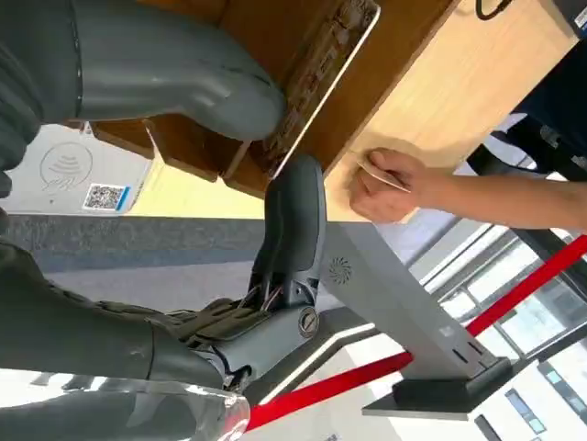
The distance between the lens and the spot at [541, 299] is 3.2 m.
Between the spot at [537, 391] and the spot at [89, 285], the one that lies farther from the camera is the spot at [537, 391].
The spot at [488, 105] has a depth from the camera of 0.5 m.
